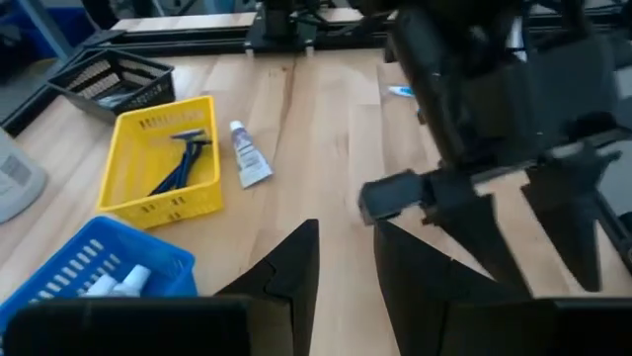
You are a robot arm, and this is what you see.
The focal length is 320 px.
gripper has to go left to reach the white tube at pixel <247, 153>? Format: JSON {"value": true}
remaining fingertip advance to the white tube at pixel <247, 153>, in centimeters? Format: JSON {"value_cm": 27.3}
